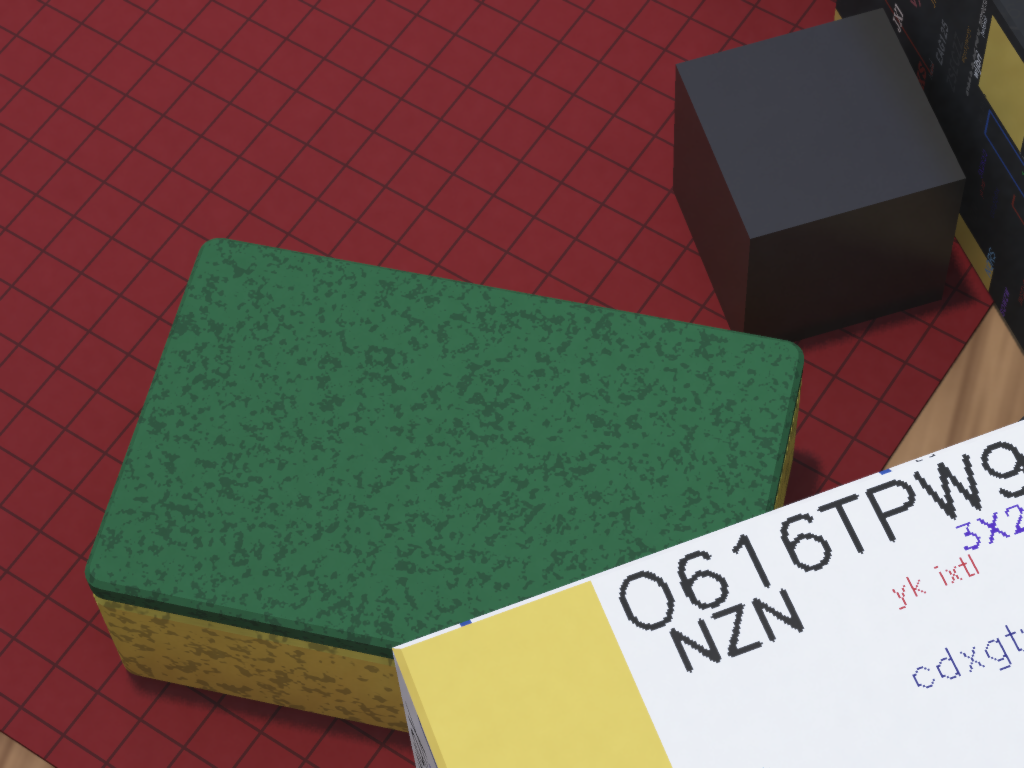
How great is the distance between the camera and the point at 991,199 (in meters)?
0.453

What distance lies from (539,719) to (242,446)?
0.563 feet

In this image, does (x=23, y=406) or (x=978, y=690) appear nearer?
(x=978, y=690)

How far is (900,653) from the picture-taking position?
25.7cm

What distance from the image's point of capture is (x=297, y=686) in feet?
1.390

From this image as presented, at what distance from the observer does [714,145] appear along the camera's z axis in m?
0.443

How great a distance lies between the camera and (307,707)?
1.414ft

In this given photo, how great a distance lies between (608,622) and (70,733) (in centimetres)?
19.8

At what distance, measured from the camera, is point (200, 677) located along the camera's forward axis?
431 millimetres

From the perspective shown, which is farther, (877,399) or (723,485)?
(877,399)

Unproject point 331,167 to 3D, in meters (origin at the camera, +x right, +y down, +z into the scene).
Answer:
(-0.036, -0.043, 0.493)

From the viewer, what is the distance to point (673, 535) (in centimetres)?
40.7

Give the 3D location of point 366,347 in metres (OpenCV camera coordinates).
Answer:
(-0.025, -0.006, 0.427)

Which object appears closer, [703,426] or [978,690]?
[978,690]

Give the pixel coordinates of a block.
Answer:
(815, 179)

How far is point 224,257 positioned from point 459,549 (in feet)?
0.234

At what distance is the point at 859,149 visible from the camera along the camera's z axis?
441mm

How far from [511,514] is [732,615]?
151 mm
